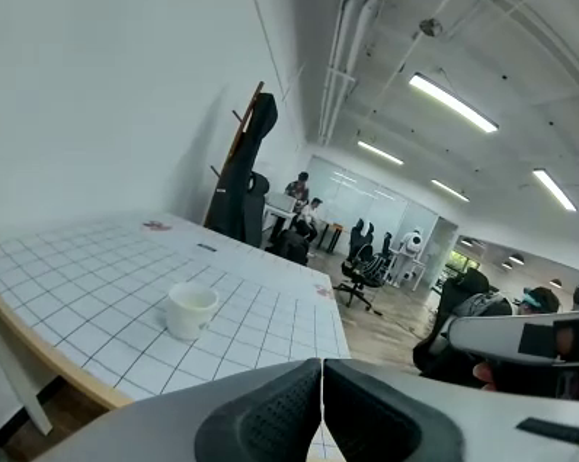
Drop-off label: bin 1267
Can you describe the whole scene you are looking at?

I see a white table marked with a dark grid, with a small white cup standing on it and my dark gripper fingers at the bottom of the view. Behind it is a bright room with white walls, long ceiling lights, a wooden rack with dark items hanging on it, and an office chair. A few people are in the background and off to the right.

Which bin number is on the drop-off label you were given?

Bin 1267

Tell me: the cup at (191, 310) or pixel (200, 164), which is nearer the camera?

The cup at (191, 310)

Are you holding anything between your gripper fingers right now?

No, there is nothing held between my gripper fingers.

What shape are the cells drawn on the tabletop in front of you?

The lines on the tabletop form a grid of four-sided, roughly square cells.

